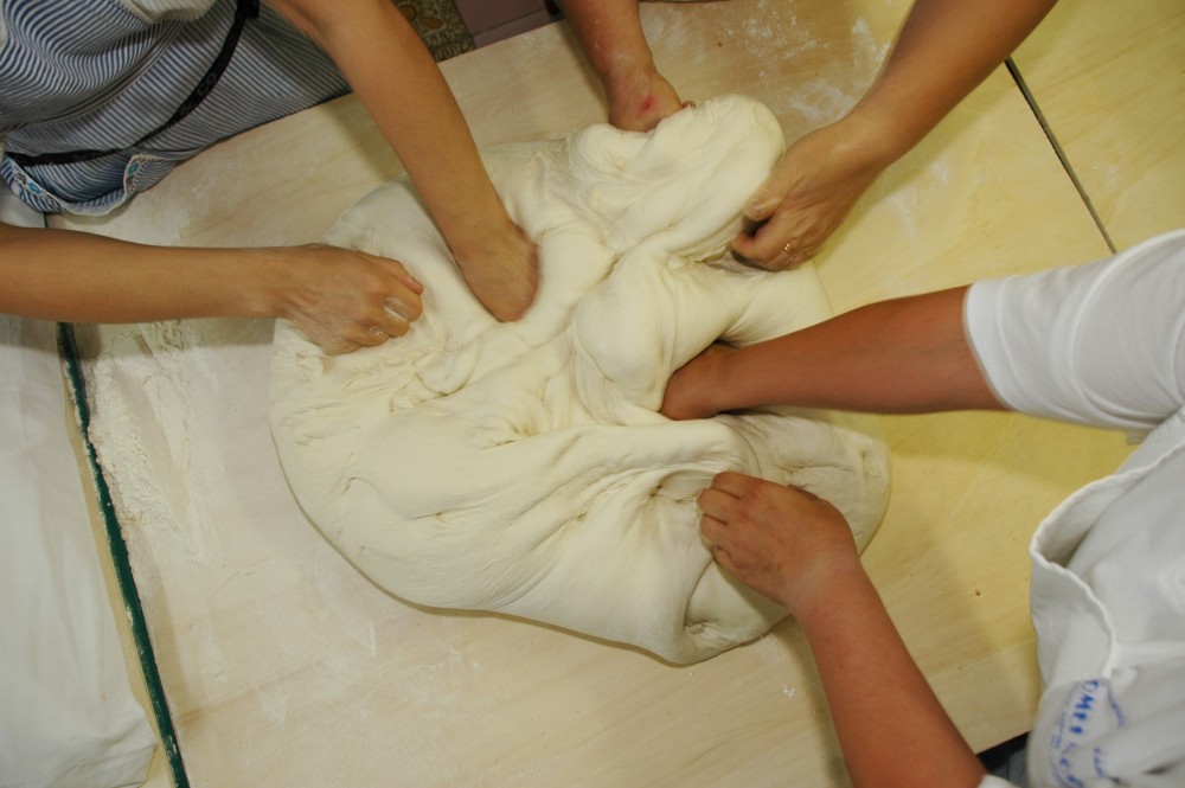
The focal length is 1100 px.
The physical width of the kneaded dough at (570, 395) comes out to 0.380 meters.
